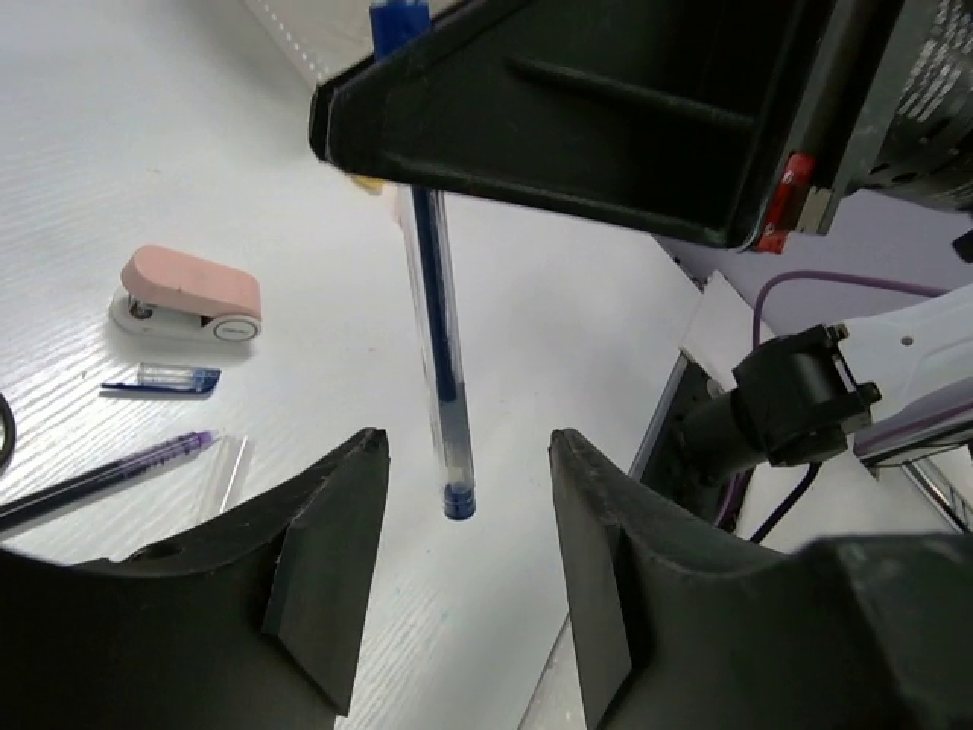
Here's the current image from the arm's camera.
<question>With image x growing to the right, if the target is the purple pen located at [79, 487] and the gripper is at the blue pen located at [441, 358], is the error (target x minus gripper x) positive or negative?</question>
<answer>Negative.</answer>
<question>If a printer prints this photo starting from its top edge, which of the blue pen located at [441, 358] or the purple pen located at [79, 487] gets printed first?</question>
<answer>The blue pen.</answer>
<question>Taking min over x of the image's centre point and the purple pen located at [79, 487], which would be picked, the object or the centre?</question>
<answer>The object.</answer>
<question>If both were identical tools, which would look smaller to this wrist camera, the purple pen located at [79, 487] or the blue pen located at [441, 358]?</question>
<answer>The purple pen.</answer>
